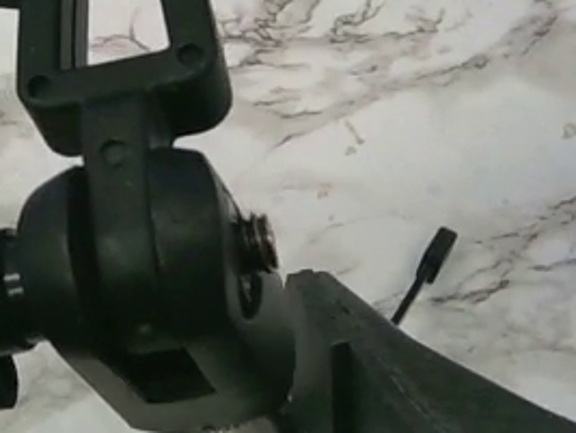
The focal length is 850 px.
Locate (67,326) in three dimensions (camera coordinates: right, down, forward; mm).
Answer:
(-23, 12, 87)

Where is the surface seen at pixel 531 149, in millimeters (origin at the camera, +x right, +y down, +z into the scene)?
(99, -28, 365)

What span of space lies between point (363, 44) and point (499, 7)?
0.062 metres

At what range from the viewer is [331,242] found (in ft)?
1.165

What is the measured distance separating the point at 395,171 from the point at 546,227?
0.063 metres

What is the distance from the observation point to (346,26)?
39.5cm

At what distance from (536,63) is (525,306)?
0.109 meters

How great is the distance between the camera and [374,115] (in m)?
0.376

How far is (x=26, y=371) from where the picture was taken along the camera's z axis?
34.3cm

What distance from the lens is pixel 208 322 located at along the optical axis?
0.091 metres

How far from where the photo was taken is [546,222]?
0.352m

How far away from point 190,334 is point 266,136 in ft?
0.948

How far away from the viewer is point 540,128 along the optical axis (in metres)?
0.368

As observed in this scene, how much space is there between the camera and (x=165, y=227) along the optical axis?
0.089m

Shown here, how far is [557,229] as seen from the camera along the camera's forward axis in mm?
351

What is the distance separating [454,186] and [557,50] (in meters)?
0.079

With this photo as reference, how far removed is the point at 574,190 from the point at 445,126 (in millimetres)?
57

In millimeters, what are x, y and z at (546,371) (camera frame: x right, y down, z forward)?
(94, 57, 330)
